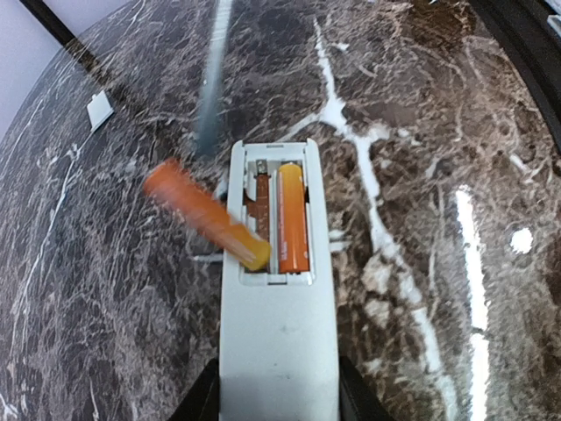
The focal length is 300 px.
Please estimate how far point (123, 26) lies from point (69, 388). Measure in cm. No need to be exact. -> approximately 45 cm
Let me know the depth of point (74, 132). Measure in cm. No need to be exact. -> approximately 25 cm
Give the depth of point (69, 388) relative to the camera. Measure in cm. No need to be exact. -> approximately 13 cm
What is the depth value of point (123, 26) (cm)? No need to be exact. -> approximately 35 cm
